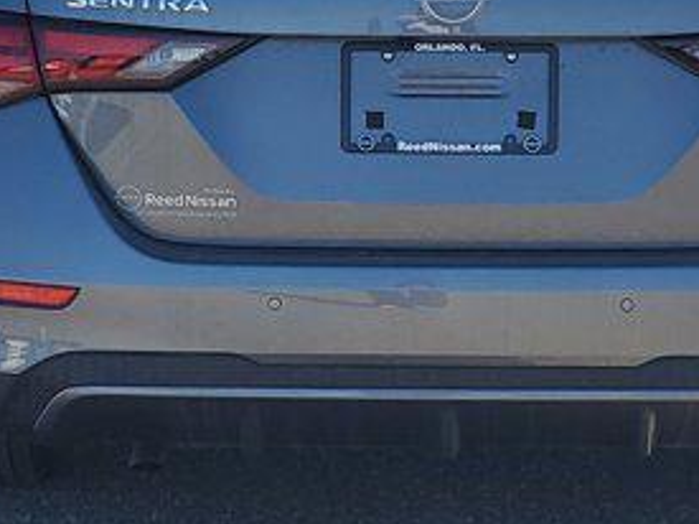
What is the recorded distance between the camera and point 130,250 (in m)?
3.56

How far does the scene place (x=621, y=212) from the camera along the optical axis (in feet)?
11.5

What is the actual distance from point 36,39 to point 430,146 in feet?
2.27

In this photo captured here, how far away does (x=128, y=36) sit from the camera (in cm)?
352

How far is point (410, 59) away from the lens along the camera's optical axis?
3.48m

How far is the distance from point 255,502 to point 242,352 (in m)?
0.91

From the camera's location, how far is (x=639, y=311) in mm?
3484

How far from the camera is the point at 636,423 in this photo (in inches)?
141

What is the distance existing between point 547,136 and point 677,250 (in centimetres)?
29

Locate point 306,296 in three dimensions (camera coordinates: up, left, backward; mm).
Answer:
(-56, 71, -3493)

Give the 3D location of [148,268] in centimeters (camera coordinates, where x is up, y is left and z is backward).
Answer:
(-1, 33, -354)

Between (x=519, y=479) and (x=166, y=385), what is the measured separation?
1.16 meters

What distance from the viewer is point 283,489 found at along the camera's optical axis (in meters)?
4.45

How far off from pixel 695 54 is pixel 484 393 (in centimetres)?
66

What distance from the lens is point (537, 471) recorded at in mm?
4546

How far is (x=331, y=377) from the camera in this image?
11.6ft

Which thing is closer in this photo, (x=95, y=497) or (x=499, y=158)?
(x=499, y=158)

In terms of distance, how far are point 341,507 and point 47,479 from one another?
0.63m

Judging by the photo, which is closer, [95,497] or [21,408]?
[21,408]

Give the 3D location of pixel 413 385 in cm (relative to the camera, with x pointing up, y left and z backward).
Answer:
(-20, -11, -355)

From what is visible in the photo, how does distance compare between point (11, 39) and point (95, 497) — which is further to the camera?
point (95, 497)
